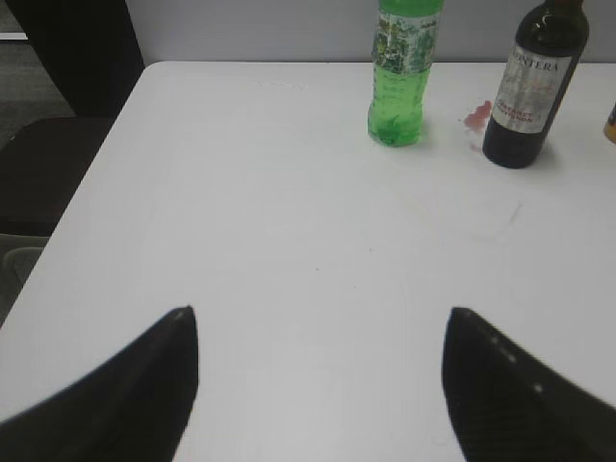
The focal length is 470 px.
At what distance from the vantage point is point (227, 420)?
13.00 inches

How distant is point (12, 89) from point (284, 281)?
1.988m

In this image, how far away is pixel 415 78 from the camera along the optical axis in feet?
1.518

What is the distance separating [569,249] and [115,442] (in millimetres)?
431

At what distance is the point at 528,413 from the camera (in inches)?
3.07

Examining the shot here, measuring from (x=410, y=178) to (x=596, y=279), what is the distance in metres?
0.188

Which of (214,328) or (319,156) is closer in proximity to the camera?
(214,328)

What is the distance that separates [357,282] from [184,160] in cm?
24.6

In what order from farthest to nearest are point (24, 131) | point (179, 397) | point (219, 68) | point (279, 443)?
point (24, 131), point (219, 68), point (279, 443), point (179, 397)

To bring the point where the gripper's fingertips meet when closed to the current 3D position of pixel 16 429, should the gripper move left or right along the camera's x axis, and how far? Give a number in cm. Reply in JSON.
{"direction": "left", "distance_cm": 4.4}

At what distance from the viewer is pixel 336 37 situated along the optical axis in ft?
2.091

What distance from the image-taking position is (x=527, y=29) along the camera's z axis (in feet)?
1.349

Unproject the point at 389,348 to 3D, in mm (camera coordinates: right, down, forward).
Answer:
(60, 101, 362)

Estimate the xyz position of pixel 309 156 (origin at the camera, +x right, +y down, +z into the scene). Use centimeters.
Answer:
(-0.2, -6.7, 52.2)

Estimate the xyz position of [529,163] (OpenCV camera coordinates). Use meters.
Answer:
(0.226, -0.056, 0.490)

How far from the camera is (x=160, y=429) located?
95mm

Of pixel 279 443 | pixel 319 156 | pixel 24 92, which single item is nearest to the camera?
pixel 279 443

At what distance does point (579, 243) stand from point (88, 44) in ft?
3.066

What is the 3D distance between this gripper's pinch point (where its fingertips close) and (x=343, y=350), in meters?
0.253

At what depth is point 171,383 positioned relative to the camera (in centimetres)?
10.0

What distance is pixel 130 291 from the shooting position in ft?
1.331

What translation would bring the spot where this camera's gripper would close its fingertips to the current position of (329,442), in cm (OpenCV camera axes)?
(1.0, 11.8, 19.8)

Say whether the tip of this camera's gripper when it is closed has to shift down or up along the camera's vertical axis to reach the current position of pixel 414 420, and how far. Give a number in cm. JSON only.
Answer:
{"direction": "down", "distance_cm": 10.7}

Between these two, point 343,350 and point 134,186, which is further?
point 134,186

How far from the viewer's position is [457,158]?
0.510 meters

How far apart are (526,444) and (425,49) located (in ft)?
1.374
